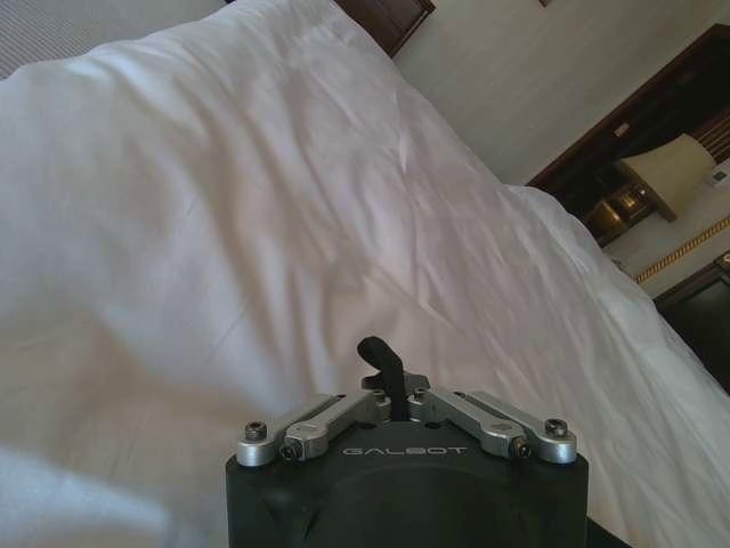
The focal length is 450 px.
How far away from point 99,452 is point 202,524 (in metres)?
0.042

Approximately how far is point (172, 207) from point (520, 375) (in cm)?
36.0

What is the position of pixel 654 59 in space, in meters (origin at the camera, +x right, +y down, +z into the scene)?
(2.045, -1.583, 3.190)

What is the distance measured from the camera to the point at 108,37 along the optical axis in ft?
2.154

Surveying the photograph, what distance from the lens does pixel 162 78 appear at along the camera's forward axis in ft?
1.028

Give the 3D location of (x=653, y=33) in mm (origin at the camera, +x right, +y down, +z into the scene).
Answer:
(1975, -1717, 3095)

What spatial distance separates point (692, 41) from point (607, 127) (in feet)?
2.422

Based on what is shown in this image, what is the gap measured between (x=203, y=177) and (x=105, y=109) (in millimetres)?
60

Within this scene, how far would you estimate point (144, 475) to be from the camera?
149mm

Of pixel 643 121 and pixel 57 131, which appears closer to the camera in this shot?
pixel 57 131

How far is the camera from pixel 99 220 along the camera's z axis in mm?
189

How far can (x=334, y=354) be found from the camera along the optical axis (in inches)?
10.00

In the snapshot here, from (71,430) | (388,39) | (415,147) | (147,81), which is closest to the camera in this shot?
(71,430)

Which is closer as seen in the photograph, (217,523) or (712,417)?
(217,523)

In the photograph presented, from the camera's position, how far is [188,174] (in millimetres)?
250

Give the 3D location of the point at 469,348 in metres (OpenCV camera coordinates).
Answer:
(0.082, 0.055, 0.363)

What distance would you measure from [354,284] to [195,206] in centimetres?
12.5

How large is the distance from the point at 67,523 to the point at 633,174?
269.8cm

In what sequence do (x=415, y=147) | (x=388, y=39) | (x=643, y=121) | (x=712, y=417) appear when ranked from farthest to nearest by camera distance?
(x=643, y=121) → (x=388, y=39) → (x=712, y=417) → (x=415, y=147)

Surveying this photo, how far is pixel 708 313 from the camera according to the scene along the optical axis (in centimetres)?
199.4

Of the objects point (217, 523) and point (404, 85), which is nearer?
point (217, 523)

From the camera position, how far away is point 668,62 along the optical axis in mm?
3190

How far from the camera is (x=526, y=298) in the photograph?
2.148 ft
